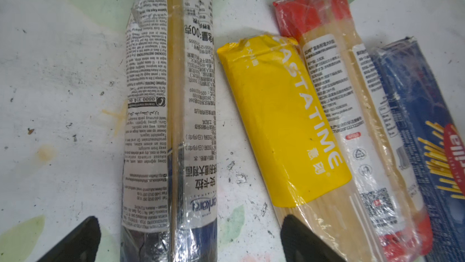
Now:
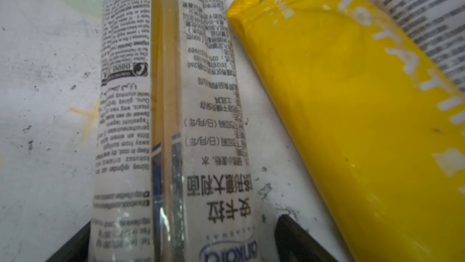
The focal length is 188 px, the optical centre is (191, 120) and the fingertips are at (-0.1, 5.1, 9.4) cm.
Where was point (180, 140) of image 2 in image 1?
[183, 147]
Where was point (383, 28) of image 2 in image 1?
[301, 78]
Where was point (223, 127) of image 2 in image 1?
[205, 139]
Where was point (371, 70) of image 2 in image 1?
[290, 105]
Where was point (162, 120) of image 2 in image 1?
[173, 135]
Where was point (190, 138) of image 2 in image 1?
[188, 146]
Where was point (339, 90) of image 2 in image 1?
[275, 115]
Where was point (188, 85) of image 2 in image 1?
[188, 114]
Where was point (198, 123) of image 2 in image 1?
[193, 137]
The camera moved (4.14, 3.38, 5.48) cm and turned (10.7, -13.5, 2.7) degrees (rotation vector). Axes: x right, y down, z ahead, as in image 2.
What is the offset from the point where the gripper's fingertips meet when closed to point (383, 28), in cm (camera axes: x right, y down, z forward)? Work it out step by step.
In image 1: (301, 78)
Lens distortion: small
Corrected for the turn = (301, 78) rotated by (-10.7, 13.5, -2.7) degrees = (365, 102)
Parallax in y = 102 − 28 = 74 px
Pixels from centre = 102 − 120 = -18 px
Depth = (focal length × move down − pixels from centre × move ahead) ÷ parallax = (188 × 3.38 − (-18) × 5.48) ÷ 74 = (635.44 − (-98.64)) ÷ 74 = 734.08 ÷ 74 = 9.9 cm
Right of the camera ≈ 10.2 cm
Down from the camera ≈ -4.6 cm
Offset = (right, down, depth) − fingertips = (10.2, -4.6, 9.9) − (-0.1, 5.1, 9.4) = (10.3, -9.7, 0.5) cm
Between the fingers? no
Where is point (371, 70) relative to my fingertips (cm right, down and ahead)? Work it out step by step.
In image 1: (290, 105)
Lens distortion: small
Corrected for the turn = (290, 105) rotated by (-10.7, 13.5, -2.7) degrees = (356, 134)
Parallax in y = 134 − 70 = 64 px
Pixels from centre = 134 − 120 = 14 px
Depth = (focal length × move down − pixels from centre × move ahead) ÷ parallax = (188 × 3.38 − 14 × 5.48) ÷ 64 = (635.44 − 76.72) ÷ 64 = 558.72 ÷ 64 = 8.7 cm
Right of the camera = (x − centre x) × depth ÷ focal length = (371 − 191) × 8.7 ÷ 188 = 8.3 cm
Down from the camera = (y − centre y) × depth ÷ focal length = (70 − 120) × 8.7 ÷ 188 = -2.3 cm
Offset = (right, down, depth) − fingertips = (8.3, -2.3, 8.7) − (-0.1, 5.1, 9.4) = (8.4, -7.4, -0.7) cm
Between the fingers? no
